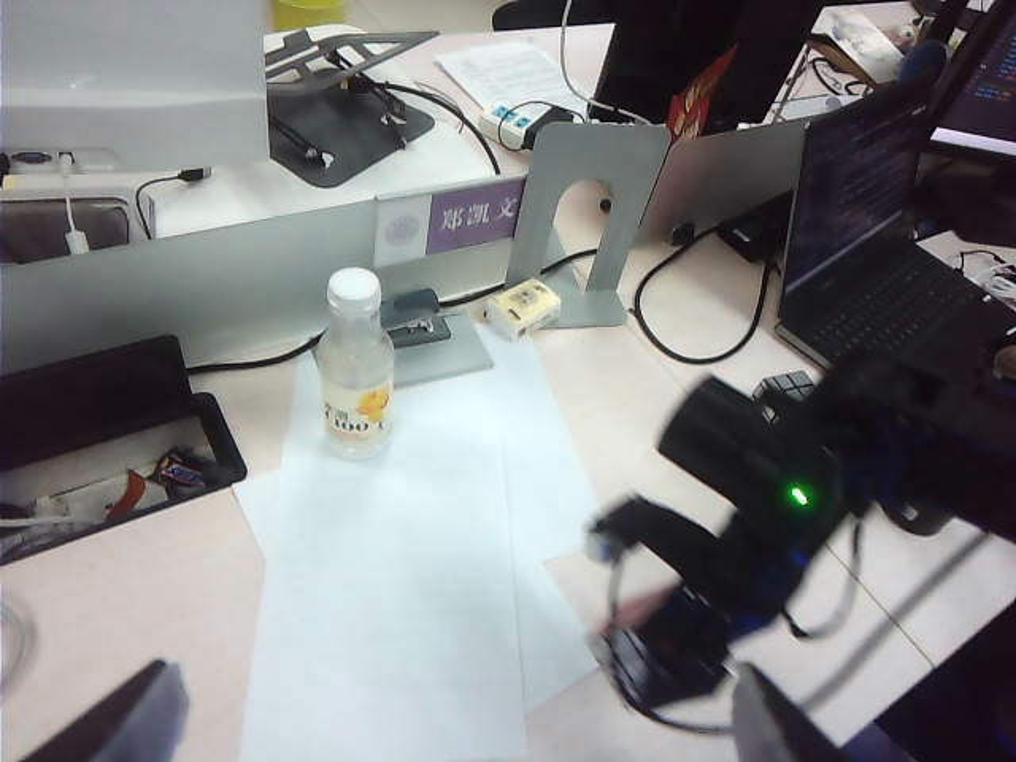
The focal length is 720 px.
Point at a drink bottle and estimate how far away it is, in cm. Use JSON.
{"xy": [356, 365], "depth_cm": 60.9}
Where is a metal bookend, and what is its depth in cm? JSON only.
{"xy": [588, 199], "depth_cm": 106.9}
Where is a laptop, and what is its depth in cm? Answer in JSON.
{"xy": [873, 238], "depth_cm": 105.6}
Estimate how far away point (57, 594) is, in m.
0.570
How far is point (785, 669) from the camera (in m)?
0.639
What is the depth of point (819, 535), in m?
0.407
